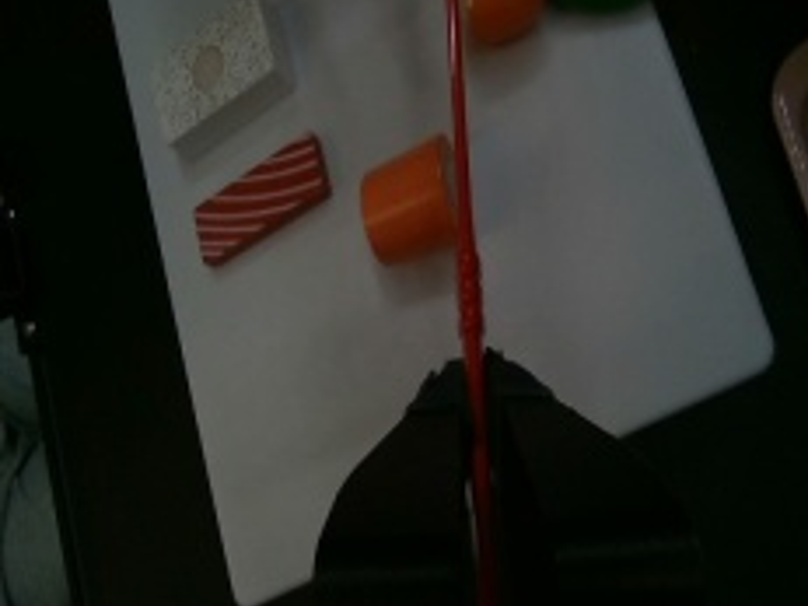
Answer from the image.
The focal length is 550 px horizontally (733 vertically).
What's the distance to the white speckled block near (236,64) from the camera position? In centimetres, please. Use a full sentence. -> The white speckled block near (236,64) lies at roughly 27.8 cm from the camera.
What's the distance to the white board from the camera position? In centimetres, please. Use a full sentence. -> The white board lies at roughly 23.7 cm from the camera.
What's the distance to the striped salmon block near (295,180) from the camera position? In centimetres, please. Use a full sentence. -> The striped salmon block near (295,180) lies at roughly 27.3 cm from the camera.
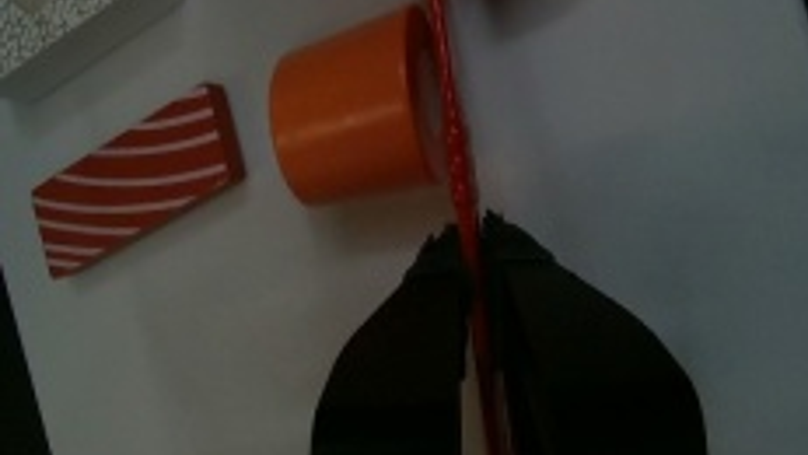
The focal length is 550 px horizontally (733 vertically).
What's the distance to the striped salmon block from the camera position? In centimetres, please. Use a full sentence. -> The striped salmon block lies at roughly 17.1 cm from the camera.
